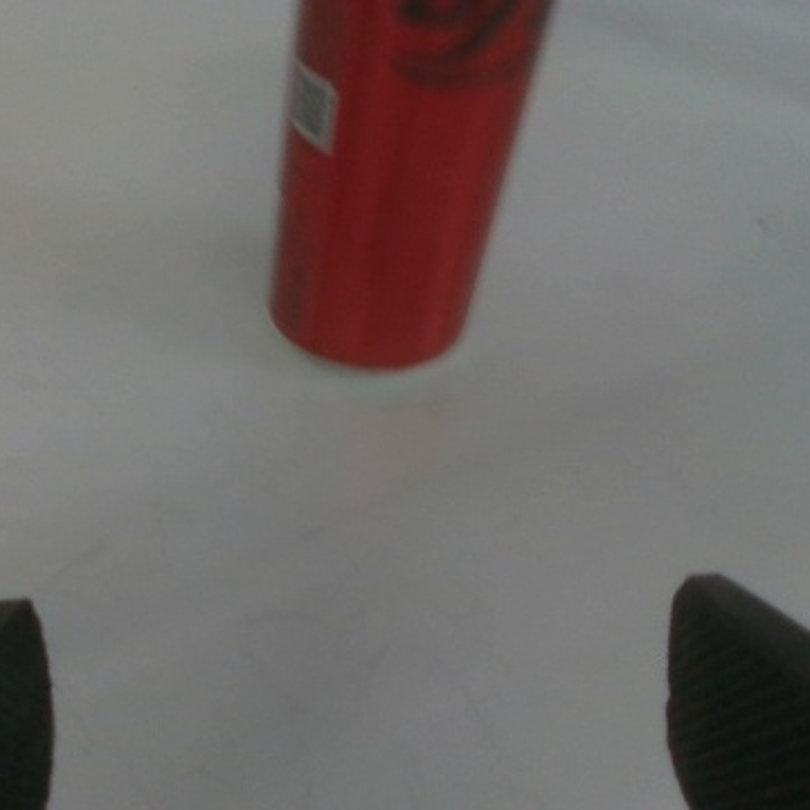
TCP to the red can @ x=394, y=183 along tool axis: 13.5 cm
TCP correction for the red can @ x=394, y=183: right by 1.1 cm; up by 3.6 cm
